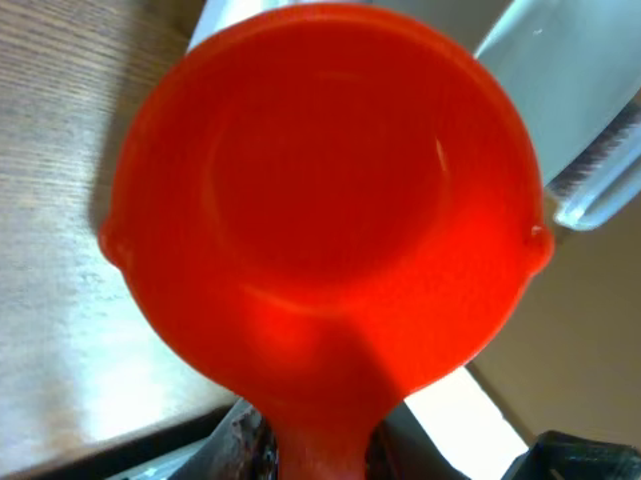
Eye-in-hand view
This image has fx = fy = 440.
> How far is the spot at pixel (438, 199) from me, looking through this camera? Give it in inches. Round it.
4 in
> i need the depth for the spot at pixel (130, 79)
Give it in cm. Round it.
14 cm
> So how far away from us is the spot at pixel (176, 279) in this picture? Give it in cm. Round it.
8 cm
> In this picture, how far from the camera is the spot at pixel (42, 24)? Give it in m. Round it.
0.12 m
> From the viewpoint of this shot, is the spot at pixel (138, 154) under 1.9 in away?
Nope
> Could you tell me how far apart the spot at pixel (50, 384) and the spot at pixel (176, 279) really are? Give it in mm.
207 mm
